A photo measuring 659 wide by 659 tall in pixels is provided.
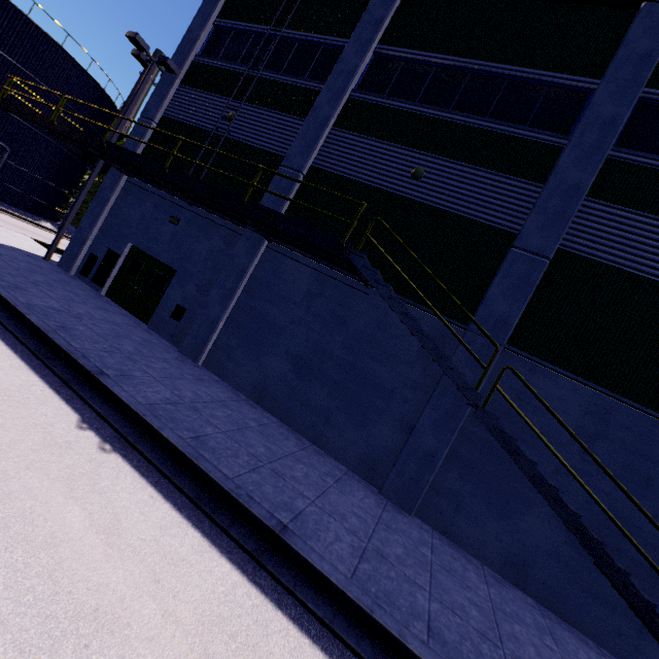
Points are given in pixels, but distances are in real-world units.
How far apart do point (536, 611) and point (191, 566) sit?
7.50m

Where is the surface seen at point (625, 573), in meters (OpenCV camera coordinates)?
(4.51, 3.71, 5.02)

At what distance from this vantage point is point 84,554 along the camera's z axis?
3.57 m

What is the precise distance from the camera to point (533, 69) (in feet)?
31.6

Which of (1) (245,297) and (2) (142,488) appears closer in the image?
(2) (142,488)

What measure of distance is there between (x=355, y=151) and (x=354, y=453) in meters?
9.55

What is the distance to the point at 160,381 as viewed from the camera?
8258 millimetres

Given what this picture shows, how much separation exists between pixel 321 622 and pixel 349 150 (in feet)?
39.1

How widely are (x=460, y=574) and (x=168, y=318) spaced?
38.0 feet

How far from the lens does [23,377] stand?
598cm

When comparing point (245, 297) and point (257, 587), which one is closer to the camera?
point (257, 587)

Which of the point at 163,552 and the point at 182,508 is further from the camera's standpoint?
the point at 182,508

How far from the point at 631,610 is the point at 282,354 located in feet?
32.6

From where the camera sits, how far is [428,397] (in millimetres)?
8914

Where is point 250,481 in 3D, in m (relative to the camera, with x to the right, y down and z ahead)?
(-1.45, 2.81, 6.09)

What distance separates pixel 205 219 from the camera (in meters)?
12.5

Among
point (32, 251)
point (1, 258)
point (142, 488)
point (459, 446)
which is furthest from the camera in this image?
point (32, 251)

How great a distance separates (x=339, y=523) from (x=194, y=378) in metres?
5.89

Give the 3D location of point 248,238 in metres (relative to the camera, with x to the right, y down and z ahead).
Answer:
(-2.80, -3.16, 11.43)

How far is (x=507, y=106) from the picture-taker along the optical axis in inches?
386

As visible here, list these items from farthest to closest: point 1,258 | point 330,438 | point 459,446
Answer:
point 1,258 → point 330,438 → point 459,446

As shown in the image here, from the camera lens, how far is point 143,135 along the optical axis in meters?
14.1

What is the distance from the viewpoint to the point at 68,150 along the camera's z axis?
28.0 meters
